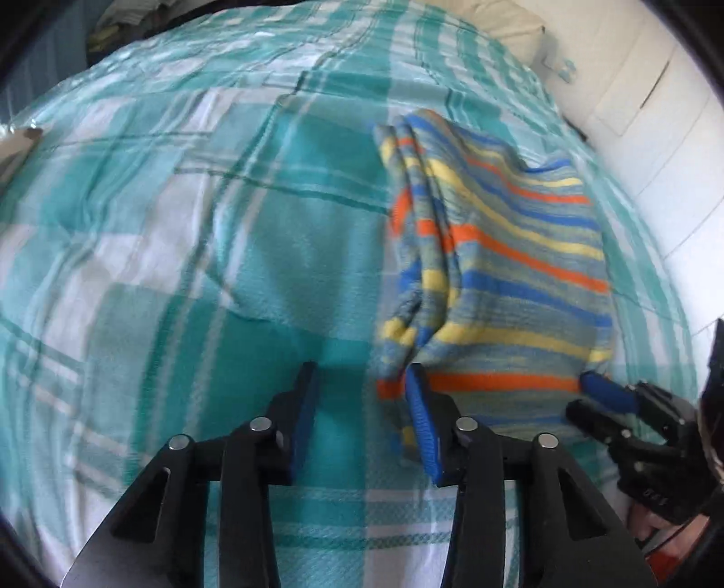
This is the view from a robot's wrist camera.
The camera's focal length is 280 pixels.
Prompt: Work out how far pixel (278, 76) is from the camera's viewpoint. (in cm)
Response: Approximately 23.2 cm.

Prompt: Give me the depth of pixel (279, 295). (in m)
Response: Approximately 0.120 m.

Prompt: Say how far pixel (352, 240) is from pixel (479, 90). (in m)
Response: Approximately 0.624 m.

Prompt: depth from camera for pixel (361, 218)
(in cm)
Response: Approximately 15.0 cm.

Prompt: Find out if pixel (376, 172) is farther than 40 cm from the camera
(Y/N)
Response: N.

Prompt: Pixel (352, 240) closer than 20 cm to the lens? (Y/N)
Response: Y.

